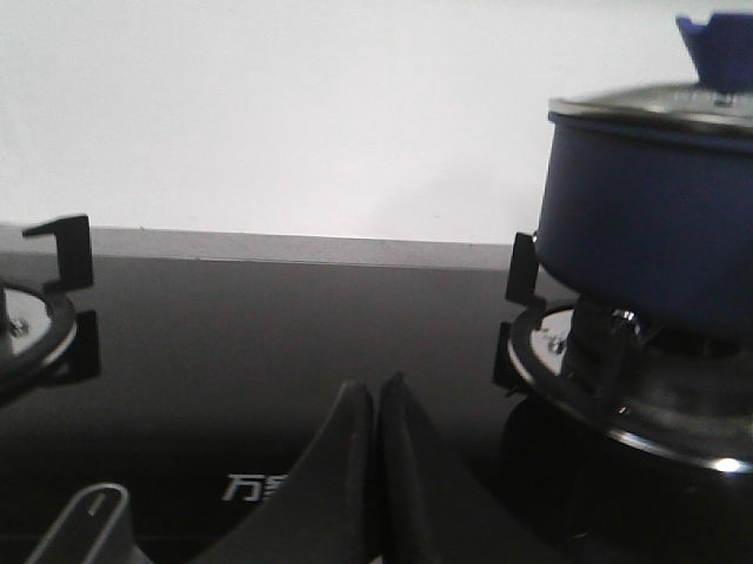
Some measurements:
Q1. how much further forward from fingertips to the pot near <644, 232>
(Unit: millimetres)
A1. 145

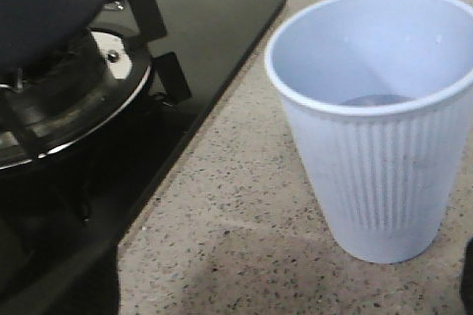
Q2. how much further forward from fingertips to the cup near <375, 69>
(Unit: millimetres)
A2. 118

